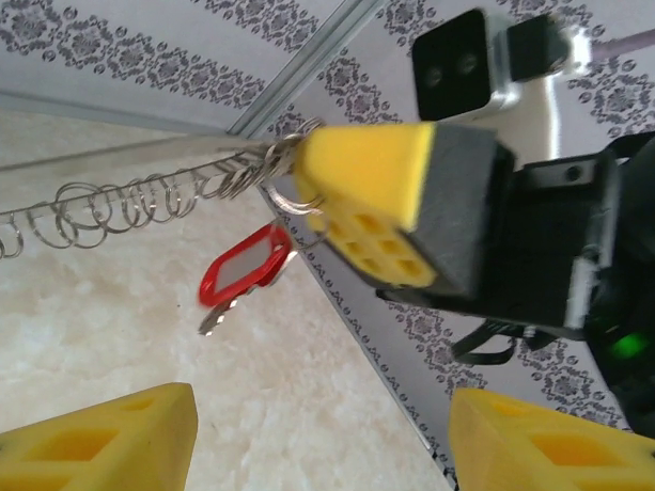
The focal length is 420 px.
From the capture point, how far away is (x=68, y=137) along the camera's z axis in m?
0.46

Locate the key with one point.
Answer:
(242, 268)

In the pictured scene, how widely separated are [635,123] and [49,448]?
0.68m

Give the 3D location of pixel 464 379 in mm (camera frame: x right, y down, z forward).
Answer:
(223, 218, 682)

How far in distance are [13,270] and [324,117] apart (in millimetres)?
534

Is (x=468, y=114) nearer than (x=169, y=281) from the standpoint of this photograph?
Yes

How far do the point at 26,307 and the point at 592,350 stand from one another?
1.302 feet

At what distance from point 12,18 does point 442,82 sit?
1.437 feet

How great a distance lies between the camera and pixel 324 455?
46.8 centimetres

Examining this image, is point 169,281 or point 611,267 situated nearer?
point 611,267

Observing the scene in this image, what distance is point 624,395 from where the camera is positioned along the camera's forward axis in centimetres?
20.6

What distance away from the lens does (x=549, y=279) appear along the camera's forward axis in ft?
0.46

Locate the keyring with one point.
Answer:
(124, 207)

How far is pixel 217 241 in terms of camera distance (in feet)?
1.80

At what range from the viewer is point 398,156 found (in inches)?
4.98

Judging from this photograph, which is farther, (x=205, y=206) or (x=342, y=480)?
(x=205, y=206)

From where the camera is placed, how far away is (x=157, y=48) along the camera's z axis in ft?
1.75

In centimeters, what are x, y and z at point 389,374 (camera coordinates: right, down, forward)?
(10.9, 22.7, 74.0)

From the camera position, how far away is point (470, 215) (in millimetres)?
140
